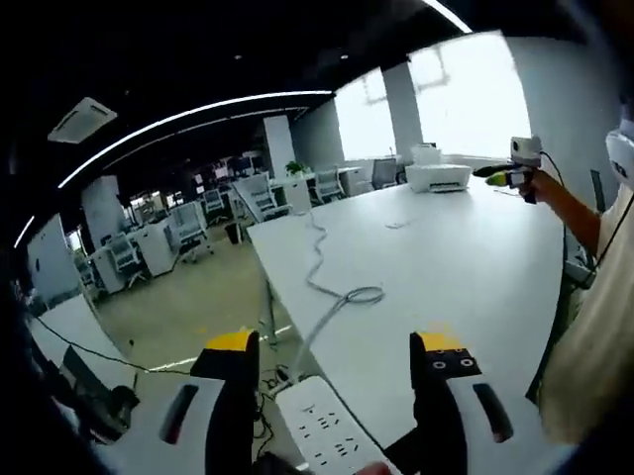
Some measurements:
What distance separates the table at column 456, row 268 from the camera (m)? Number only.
0.42
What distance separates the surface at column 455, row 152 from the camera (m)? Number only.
2.39
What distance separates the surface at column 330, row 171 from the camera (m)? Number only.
3.36
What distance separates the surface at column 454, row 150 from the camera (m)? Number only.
2.40
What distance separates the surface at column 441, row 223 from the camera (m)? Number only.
0.69
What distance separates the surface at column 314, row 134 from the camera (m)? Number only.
5.36
